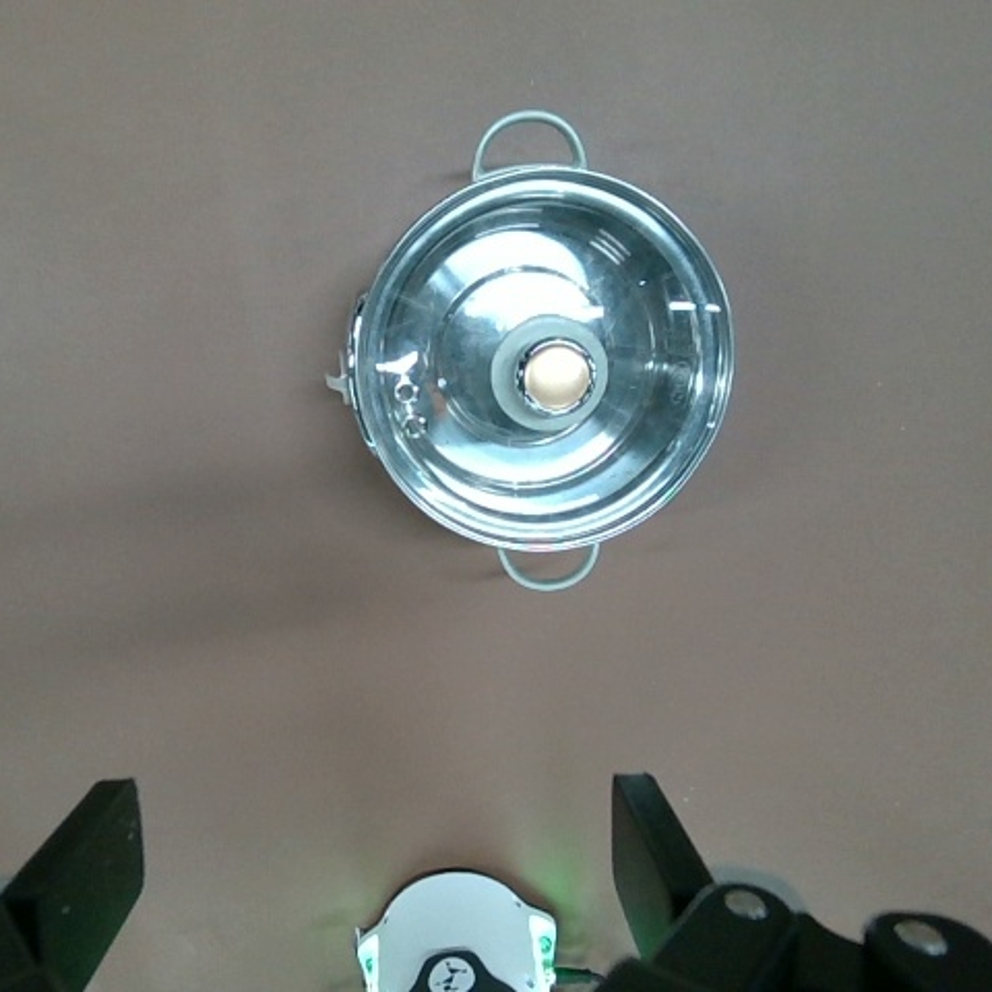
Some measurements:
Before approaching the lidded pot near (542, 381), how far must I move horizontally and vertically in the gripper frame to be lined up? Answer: The gripper should go 7.8 centimetres to the right and 9.2 centimetres up.
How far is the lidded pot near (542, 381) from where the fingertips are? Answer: 33.1 centimetres from the fingertips.
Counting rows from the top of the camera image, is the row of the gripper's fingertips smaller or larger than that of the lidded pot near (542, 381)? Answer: The row number is larger for the gripper's fingertips.
